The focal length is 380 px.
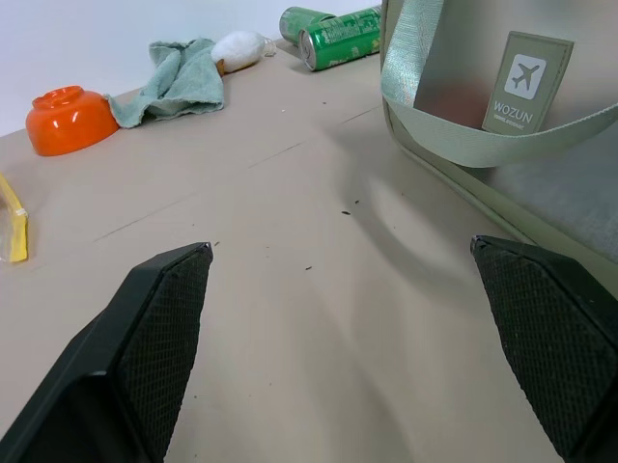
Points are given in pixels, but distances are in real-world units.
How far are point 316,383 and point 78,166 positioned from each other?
0.375 m

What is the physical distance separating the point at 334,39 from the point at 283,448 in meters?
0.455

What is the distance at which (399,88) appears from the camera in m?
0.214

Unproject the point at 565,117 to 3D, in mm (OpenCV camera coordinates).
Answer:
(107, -48, 159)

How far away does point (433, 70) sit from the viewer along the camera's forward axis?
21.7 centimetres

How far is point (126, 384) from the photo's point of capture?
0.190 ft

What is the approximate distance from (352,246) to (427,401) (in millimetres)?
101

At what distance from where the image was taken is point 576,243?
0.545 feet

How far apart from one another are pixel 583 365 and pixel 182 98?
44.5 centimetres

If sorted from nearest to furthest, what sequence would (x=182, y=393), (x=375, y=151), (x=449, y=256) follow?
(x=182, y=393), (x=449, y=256), (x=375, y=151)

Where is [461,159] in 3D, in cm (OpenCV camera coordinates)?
(6.6, -3.1, 16.7)

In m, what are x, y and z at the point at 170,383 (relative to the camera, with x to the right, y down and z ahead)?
(-0.026, 0.029, 0.071)

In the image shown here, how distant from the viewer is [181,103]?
0.442 metres

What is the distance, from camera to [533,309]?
75 millimetres

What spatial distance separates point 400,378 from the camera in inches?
6.12

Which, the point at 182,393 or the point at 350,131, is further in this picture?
the point at 350,131

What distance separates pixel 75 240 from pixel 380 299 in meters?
0.235

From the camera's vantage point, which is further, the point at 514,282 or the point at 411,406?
the point at 411,406

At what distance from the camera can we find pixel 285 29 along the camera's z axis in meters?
0.585

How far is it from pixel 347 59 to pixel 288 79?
0.262 feet

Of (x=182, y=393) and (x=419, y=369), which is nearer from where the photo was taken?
(x=182, y=393)

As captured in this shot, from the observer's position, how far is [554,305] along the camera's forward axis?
6.9 cm

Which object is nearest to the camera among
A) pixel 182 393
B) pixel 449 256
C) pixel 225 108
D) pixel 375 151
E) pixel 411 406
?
pixel 182 393
